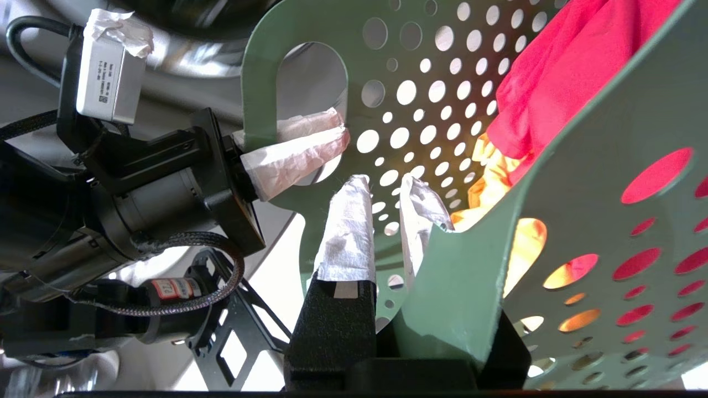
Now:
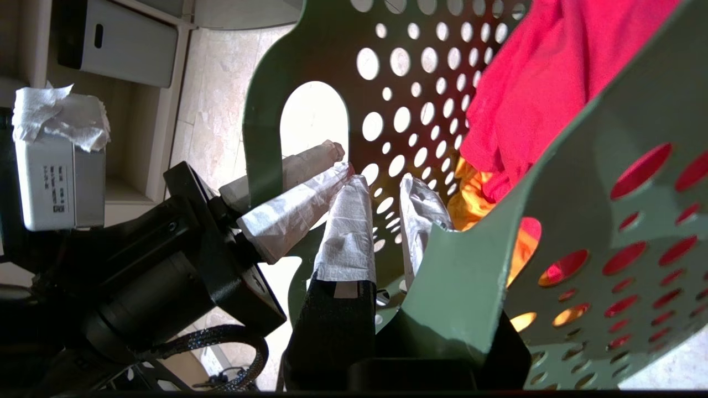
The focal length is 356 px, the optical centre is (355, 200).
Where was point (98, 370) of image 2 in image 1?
moved
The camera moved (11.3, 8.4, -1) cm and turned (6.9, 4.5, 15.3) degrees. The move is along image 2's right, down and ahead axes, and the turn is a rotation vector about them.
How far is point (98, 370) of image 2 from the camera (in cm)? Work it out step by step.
Same point in image 1: it moved, so can't triangulate
Depth ≈ 19.6 cm
